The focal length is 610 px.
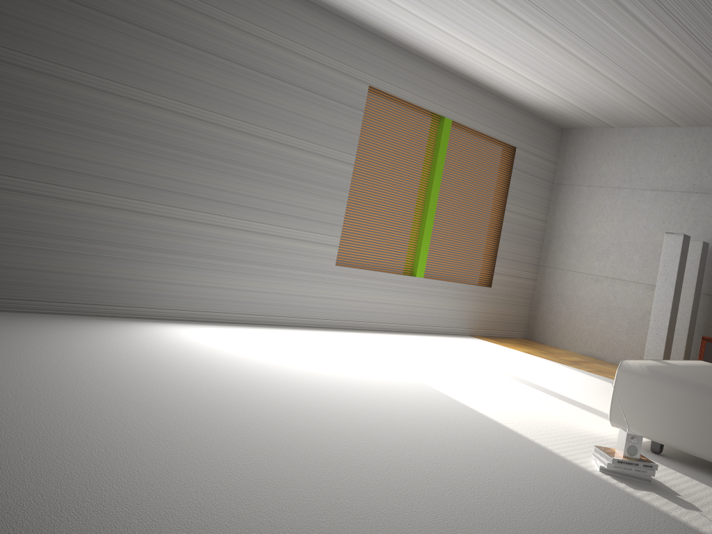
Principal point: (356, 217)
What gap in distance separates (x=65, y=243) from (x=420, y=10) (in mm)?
3614

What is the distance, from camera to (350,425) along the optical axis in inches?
128

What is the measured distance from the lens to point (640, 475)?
10.6 feet

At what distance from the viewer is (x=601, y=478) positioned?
3171mm

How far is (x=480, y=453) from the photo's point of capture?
3199mm

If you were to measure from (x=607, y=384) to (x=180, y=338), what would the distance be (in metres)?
4.22

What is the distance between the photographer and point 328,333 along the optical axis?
614cm

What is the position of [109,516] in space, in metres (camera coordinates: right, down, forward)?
(-0.76, 0.92, 1.90)

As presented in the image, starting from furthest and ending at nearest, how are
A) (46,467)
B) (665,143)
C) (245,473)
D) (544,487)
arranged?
1. (665,143)
2. (544,487)
3. (245,473)
4. (46,467)

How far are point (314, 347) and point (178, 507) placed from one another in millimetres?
3251

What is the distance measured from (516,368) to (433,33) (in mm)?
3455

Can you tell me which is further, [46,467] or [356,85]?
[356,85]

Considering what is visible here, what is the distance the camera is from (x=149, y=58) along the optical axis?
4.92 meters

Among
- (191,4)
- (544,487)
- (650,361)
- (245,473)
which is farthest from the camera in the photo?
(191,4)

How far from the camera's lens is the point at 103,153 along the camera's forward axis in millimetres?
4752

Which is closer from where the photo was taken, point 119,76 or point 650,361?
point 650,361

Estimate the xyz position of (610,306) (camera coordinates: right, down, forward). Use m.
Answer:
(3.38, 1.17, 8.15)

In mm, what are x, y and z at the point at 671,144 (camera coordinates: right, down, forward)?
(4057, -946, 7908)

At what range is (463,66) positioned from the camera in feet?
23.1

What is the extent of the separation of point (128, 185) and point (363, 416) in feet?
8.93

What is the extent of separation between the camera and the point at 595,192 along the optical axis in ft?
28.1

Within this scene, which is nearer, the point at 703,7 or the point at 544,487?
the point at 544,487

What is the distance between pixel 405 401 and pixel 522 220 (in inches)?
204
